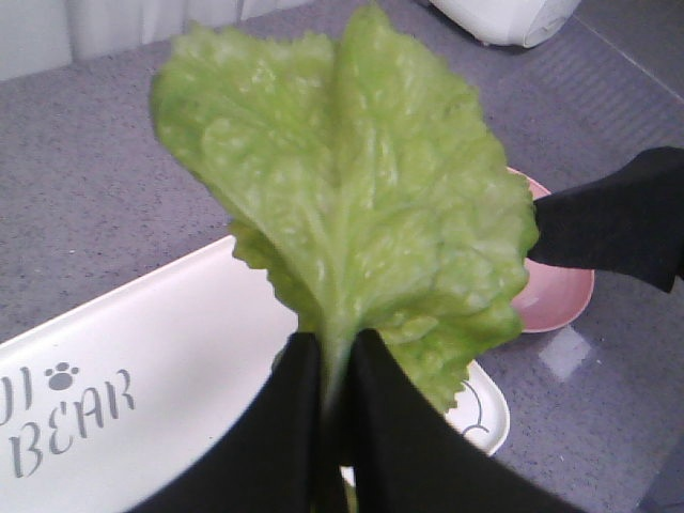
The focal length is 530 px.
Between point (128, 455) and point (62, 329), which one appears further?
point (62, 329)

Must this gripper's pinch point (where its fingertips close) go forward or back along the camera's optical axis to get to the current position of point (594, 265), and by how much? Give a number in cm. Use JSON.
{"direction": "forward", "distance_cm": 6.6}

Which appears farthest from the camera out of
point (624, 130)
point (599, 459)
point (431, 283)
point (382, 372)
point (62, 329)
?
point (624, 130)

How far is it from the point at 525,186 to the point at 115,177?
425mm

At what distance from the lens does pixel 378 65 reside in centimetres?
12.3

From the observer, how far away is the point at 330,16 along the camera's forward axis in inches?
27.59

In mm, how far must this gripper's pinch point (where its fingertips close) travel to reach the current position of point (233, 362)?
302

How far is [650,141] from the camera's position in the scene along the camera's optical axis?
72.5 centimetres

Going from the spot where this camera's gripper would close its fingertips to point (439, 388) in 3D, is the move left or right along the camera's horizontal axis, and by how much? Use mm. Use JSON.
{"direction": "right", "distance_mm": 26}

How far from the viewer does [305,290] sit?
0.365 ft

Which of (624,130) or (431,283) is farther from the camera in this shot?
(624,130)

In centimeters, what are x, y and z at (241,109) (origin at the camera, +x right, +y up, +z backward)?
(-2.0, 2.8, -11.9)

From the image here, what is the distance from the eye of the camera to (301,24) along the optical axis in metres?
0.67

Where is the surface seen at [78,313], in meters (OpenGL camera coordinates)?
(-0.183, -0.058, -0.388)

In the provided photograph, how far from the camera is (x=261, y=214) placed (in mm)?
112

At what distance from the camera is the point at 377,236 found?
0.11 meters

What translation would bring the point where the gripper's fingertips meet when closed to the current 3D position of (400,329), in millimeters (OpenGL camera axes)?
(15, 9, 2)

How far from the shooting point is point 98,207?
0.45m

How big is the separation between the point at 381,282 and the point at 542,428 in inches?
15.85

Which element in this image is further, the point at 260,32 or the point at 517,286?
the point at 260,32

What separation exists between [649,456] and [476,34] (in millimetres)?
548

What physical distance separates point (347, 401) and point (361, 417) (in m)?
0.01

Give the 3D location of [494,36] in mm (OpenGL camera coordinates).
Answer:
(223, 268, -724)

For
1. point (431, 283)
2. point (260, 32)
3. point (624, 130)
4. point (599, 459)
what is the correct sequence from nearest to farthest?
point (431, 283) → point (599, 459) → point (260, 32) → point (624, 130)

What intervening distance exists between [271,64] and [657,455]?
506mm

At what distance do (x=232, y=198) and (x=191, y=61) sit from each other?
0.03m

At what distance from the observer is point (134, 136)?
0.51 meters
